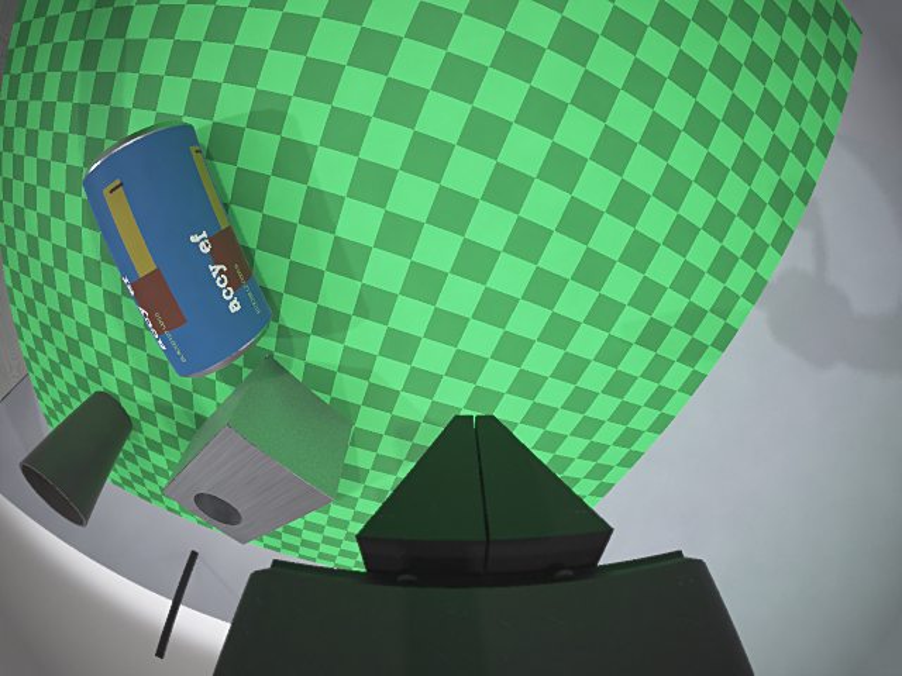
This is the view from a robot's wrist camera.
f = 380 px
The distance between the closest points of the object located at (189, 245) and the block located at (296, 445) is 2.8 centimetres.
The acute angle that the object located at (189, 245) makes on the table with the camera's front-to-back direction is 13 deg.
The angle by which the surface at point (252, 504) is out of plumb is 90 deg.
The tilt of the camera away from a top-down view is 31 deg.
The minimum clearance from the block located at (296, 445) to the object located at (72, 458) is 7.6 centimetres.
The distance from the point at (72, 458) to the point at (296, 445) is 21.0 centimetres.
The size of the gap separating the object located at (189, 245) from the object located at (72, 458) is 15.9 centimetres.
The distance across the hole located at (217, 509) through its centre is 3.9 centimetres.
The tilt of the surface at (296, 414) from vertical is 0 deg.
